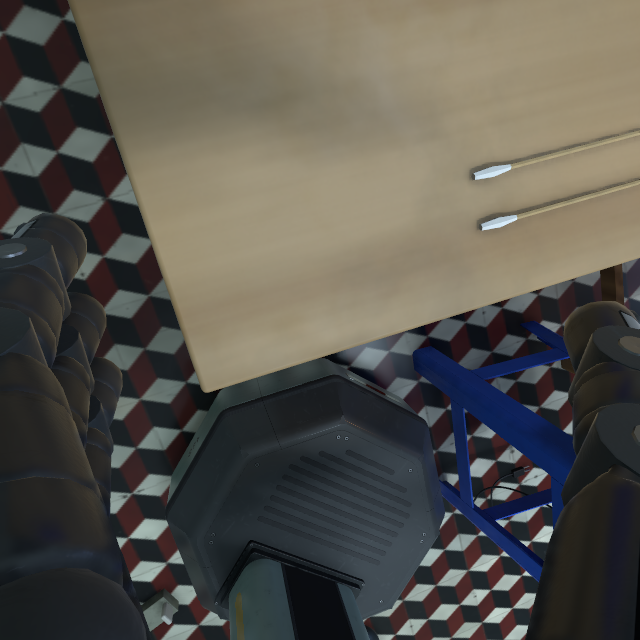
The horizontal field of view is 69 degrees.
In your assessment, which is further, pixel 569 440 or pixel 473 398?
pixel 473 398

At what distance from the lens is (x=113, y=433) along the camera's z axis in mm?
987

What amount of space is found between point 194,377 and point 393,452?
1.464 ft

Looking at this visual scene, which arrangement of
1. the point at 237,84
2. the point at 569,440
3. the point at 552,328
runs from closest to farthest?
the point at 237,84 < the point at 569,440 < the point at 552,328

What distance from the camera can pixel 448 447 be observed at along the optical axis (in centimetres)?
118.1

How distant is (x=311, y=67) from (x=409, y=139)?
2.15 inches

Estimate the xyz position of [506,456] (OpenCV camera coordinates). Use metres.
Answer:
(0.493, 0.361, 1.228)

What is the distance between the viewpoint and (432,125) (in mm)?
219

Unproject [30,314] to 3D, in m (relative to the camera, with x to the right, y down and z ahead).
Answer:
(-0.051, -0.001, 0.081)

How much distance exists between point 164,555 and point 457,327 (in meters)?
0.869

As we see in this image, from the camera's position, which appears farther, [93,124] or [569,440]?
[93,124]

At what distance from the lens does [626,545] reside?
0.217 ft

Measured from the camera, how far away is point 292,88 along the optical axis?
0.202 metres

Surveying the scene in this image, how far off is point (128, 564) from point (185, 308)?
108.7cm

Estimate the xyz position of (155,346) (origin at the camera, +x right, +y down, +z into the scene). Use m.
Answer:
(-0.342, 0.055, 0.964)

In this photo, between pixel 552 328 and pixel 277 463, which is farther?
pixel 552 328

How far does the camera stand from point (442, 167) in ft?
0.737

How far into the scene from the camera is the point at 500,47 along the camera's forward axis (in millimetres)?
218

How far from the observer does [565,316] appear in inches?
45.97

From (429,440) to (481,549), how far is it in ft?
1.888

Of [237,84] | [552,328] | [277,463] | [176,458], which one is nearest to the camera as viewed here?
[237,84]

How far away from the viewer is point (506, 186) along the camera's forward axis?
23.4 centimetres

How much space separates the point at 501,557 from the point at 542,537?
133 millimetres
